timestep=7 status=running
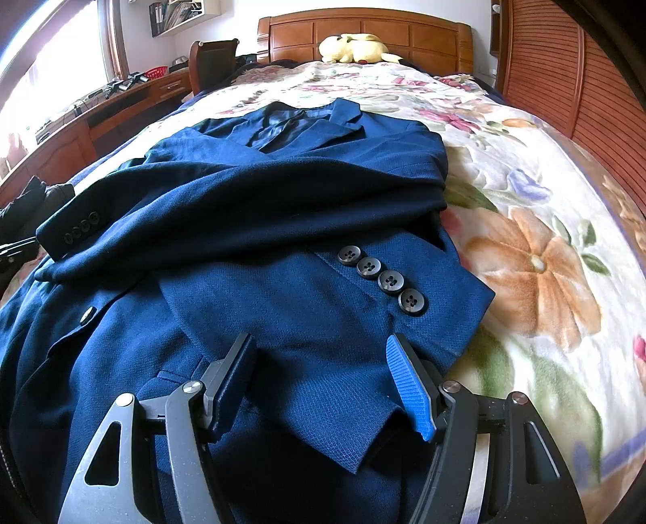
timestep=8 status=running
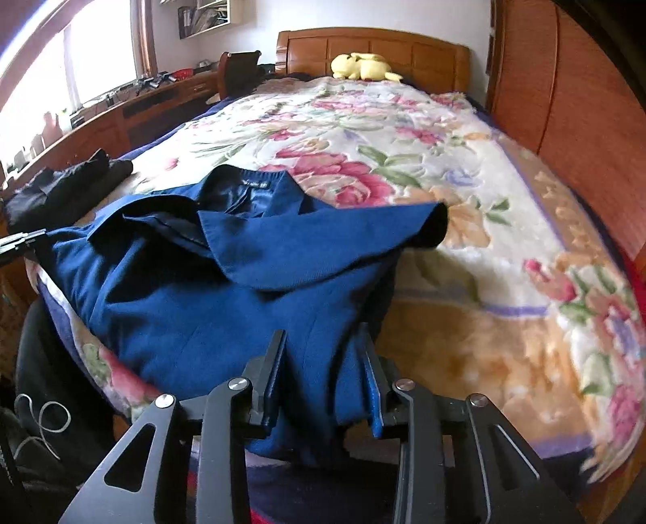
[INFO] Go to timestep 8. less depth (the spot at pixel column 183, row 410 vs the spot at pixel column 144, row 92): The spot at pixel column 183, row 410.
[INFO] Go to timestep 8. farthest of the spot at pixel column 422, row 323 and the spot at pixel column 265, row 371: The spot at pixel column 422, row 323.
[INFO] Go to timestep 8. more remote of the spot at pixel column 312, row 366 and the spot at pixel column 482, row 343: The spot at pixel column 482, row 343.
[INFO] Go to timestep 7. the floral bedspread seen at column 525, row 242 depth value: 0.183 m.
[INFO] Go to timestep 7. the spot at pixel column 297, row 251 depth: 0.143 m.
